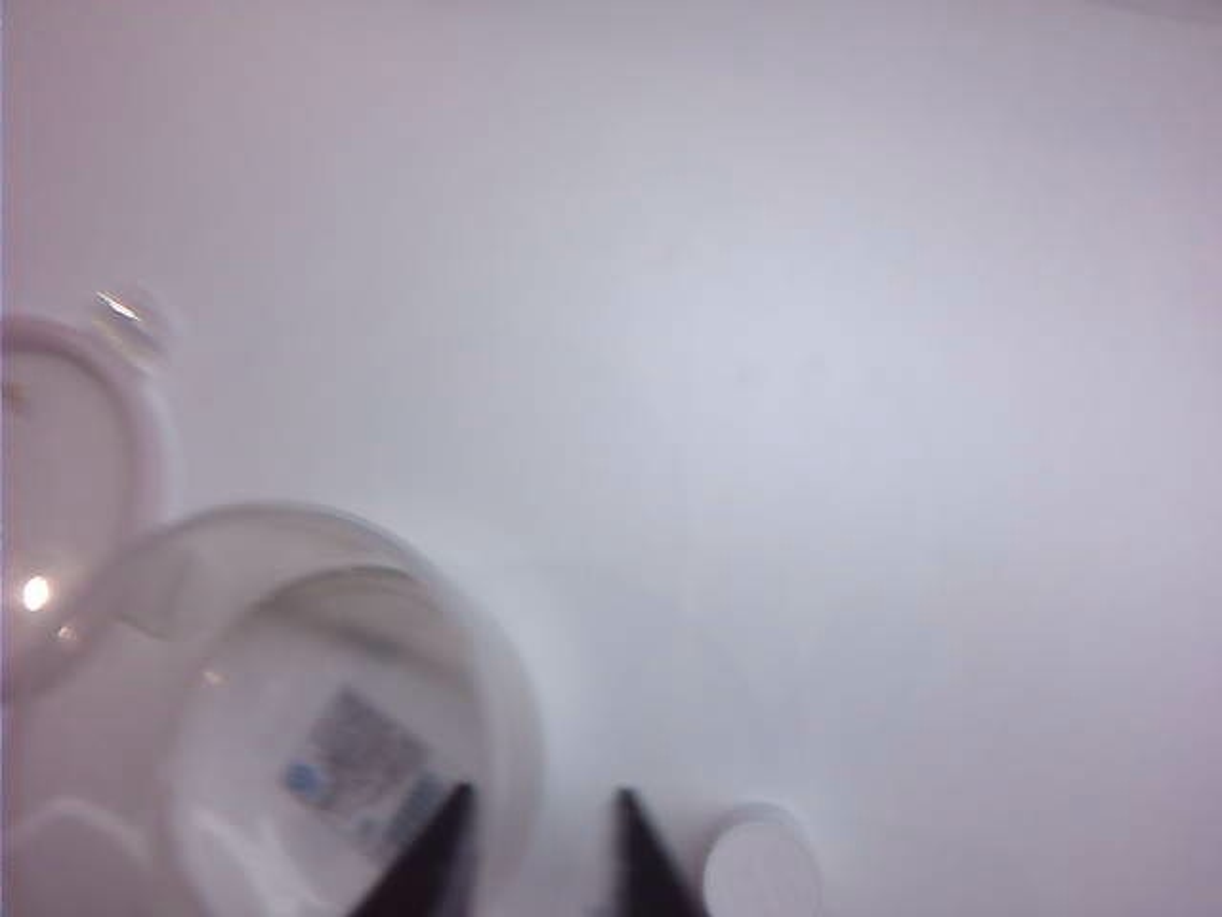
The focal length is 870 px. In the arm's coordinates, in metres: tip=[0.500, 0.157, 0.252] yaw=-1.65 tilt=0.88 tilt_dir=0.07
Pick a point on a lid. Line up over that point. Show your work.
Lid: at (83, 438)
Where the gripper would land: (713, 762)
Offset right in the picture: about -0.258 m
Offset up in the picture: about 0.121 m
Picture right, in the arm's axes = (cos(yaw), sin(yaw)) = (cos(-1.65), sin(-1.65)) = (-0.079, -0.997)
Picture up, in the arm's axes = (-sin(yaw), cos(yaw)) = (0.997, -0.079)
Move = offset right * picture right + offset up * picture up = -0.258 * (-0.079, -0.997) + 0.121 * (0.997, -0.079) = (0.141, 0.248) m
Target = tip + move = (0.500, 0.157) + (0.141, 0.248) = (0.641, 0.405) m
Distance to move = sqrt(0.141^2 + 0.248^2) = 0.285 m
Already lined up (within 0.02 m)? 0.285 >= 0.02, so no
